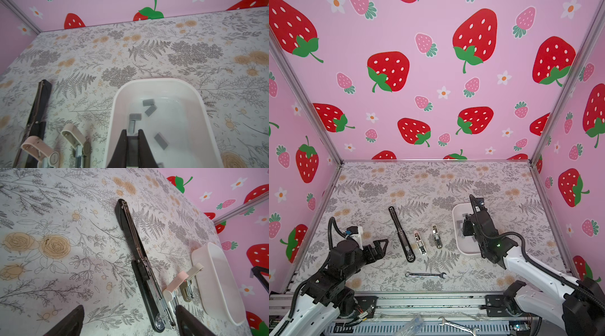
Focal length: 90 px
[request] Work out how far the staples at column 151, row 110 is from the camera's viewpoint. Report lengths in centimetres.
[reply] ~22.7 centimetres.
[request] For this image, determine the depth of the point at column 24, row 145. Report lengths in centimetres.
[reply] ~18.2 centimetres.
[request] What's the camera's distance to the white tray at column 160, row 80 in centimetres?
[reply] ~19.4 centimetres.
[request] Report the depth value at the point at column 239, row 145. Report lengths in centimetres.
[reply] ~17.2 centimetres.
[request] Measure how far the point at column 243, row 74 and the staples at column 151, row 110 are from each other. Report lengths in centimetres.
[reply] ~24.4 centimetres.
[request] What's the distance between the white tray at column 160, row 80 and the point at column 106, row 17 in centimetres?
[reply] ~47.2 centimetres.
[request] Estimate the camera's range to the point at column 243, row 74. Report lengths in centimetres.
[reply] ~23.4 centimetres.
